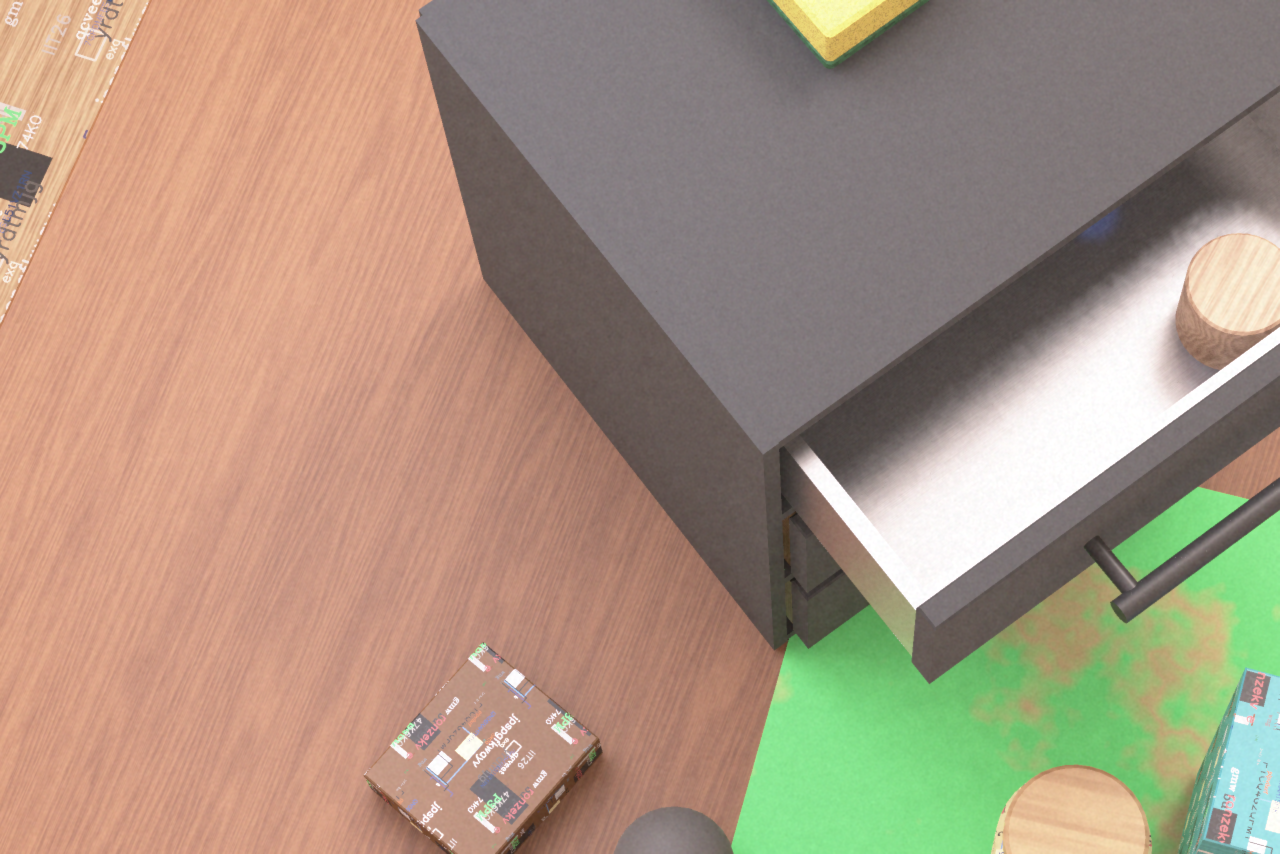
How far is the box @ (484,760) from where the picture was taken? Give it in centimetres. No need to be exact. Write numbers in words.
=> One hundred forty-eight centimetres.
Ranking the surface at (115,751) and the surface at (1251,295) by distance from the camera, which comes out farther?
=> The surface at (115,751).
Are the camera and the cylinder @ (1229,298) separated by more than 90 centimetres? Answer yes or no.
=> Yes.
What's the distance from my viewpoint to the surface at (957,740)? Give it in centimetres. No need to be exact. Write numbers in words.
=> One hundred fifty centimetres.
